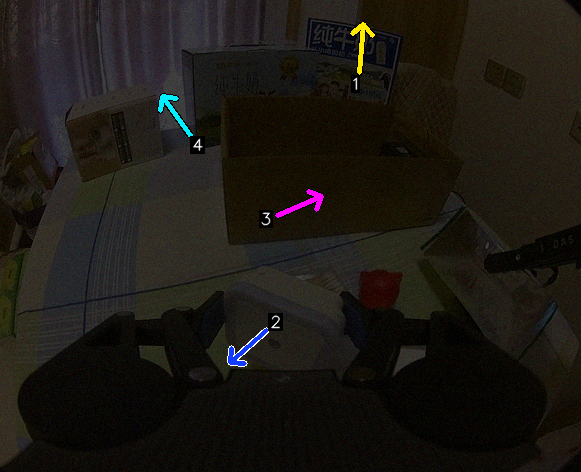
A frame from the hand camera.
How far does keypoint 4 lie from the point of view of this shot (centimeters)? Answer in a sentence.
The z-distance from the camera to keypoint 4 is 117.2 cm.

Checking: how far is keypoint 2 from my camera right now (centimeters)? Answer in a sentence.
Keypoint 2 is at a depth of 23.4 cm.

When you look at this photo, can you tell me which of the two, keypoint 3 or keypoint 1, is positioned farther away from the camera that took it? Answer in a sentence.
Between keypoint 3 and keypoint 1, the object deeper in the scene is keypoint 1.

